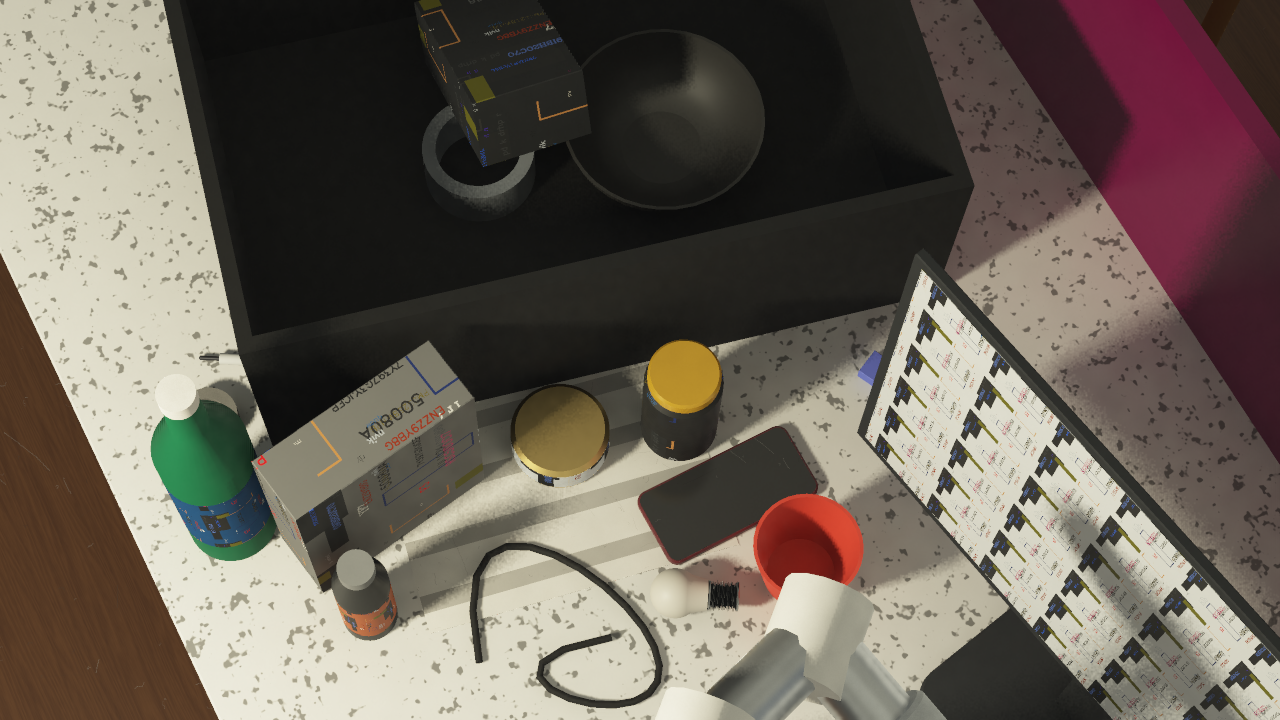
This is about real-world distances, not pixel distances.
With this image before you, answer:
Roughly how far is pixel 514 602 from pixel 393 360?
0.772ft

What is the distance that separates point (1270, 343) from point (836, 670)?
63.7 centimetres

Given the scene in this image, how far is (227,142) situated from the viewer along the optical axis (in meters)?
2.098

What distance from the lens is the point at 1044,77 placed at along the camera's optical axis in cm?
210.4

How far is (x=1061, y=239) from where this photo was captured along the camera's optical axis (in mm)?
2085

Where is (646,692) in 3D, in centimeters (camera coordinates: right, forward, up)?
(0.5, 191.6, -27.6)

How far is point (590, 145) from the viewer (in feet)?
6.837

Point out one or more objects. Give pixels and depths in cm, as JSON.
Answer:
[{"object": "jar", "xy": [681, 400], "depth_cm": 187.9}, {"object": "box", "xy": [374, 463], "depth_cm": 178.0}]

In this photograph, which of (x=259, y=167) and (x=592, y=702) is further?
(x=259, y=167)

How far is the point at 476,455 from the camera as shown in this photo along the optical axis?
1.921 m

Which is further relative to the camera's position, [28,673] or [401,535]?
[28,673]

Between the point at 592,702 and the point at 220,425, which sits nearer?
the point at 220,425

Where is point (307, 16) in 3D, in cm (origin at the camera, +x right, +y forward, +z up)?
(-30.3, 210.4, 31.3)

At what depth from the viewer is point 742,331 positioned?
2.024 m

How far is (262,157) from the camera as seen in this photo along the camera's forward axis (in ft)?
6.869

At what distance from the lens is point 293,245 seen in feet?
6.766

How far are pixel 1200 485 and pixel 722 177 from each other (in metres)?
0.499

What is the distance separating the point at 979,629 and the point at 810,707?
0.524ft
